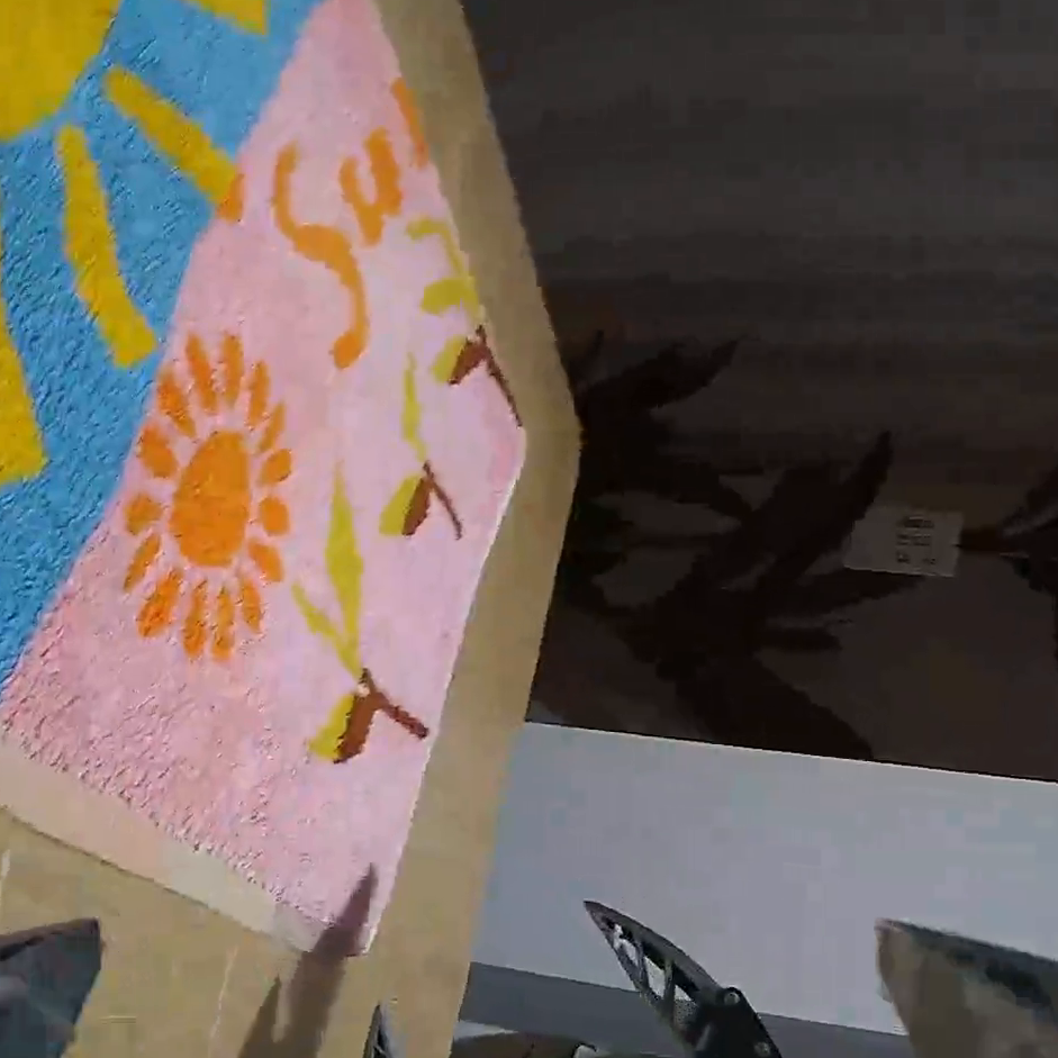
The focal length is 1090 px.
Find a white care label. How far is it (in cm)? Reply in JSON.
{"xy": [896, 542], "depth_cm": 122.7}
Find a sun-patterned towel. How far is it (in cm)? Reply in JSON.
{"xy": [56, 417], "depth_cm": 24.0}
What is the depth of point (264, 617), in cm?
34.4
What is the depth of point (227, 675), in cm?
32.7
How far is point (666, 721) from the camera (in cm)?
127.9
